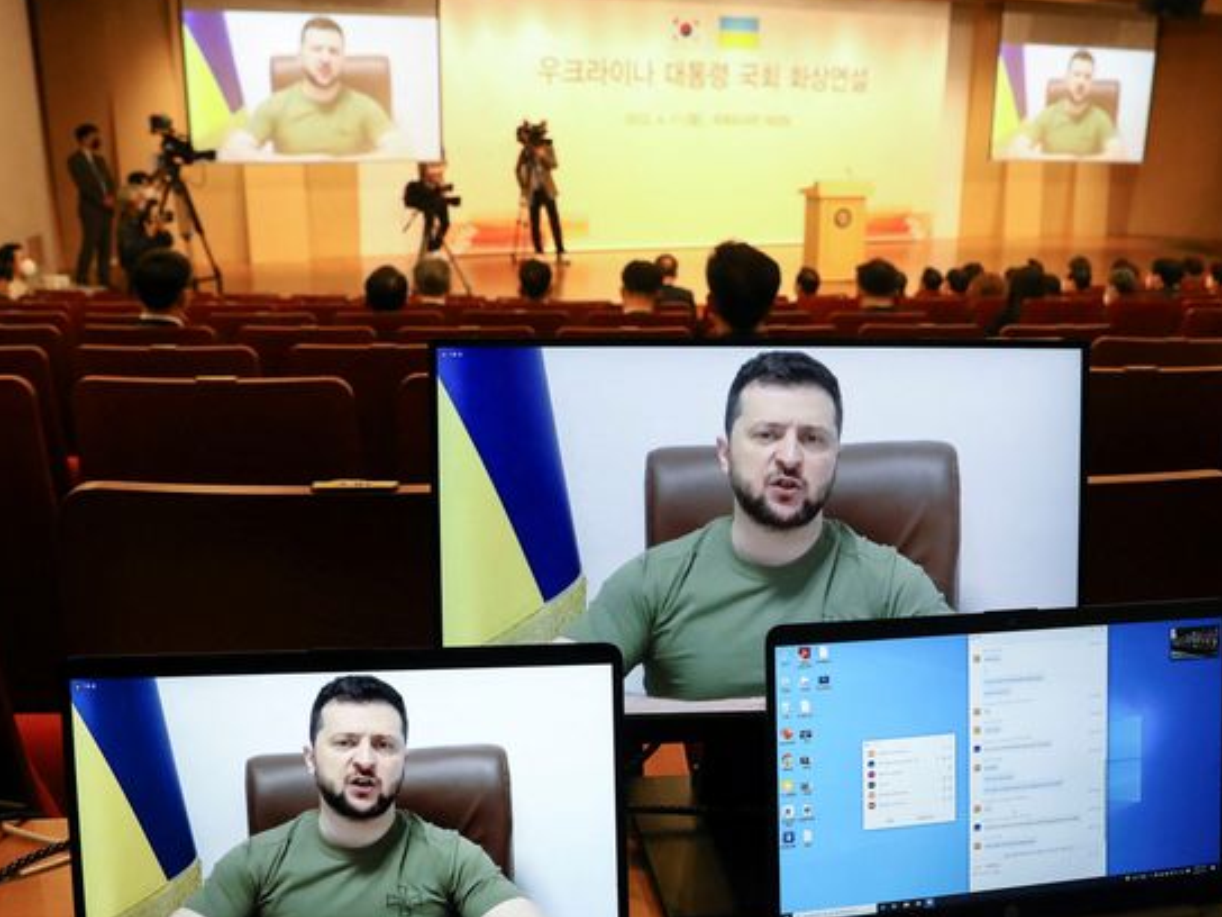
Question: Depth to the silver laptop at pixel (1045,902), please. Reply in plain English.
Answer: Depth: 110.7 centimeters.

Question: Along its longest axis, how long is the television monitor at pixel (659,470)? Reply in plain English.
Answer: Around 47.1 centimeters long.

